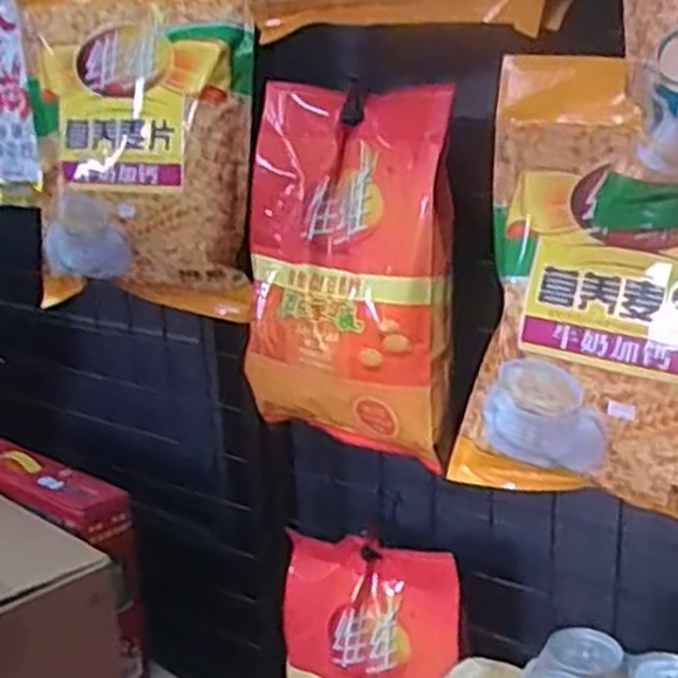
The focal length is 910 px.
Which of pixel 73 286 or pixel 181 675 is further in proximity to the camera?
pixel 181 675

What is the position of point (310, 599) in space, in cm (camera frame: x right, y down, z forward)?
(-3.2, 29.2, 101.7)

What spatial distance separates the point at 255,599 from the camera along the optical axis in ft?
3.876

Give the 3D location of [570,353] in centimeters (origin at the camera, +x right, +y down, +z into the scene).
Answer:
(19.0, 1.2, 74.3)

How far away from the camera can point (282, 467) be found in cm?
112.1

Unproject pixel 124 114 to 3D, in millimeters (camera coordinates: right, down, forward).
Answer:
(-231, -241, 976)

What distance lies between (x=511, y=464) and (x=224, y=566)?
50.9 cm

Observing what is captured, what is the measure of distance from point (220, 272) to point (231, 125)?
15.3 centimetres

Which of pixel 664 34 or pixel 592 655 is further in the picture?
pixel 592 655

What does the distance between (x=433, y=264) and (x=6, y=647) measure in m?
0.556

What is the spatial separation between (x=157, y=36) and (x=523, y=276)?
1.546ft

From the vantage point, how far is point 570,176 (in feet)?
2.474

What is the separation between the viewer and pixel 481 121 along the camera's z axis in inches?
32.00

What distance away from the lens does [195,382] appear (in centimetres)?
115.8

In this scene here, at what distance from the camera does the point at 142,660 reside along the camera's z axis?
115.0 cm

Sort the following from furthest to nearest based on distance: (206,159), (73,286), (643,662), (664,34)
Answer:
1. (73,286)
2. (206,159)
3. (643,662)
4. (664,34)

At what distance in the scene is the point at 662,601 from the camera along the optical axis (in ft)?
2.766

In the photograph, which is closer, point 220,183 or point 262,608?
point 220,183

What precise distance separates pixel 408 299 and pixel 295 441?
0.341m

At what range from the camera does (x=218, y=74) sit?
0.918m

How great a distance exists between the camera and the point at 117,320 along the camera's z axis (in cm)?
122.0

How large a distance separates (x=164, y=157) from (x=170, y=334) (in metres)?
0.268

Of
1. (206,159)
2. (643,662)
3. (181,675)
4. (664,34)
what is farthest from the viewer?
(181,675)
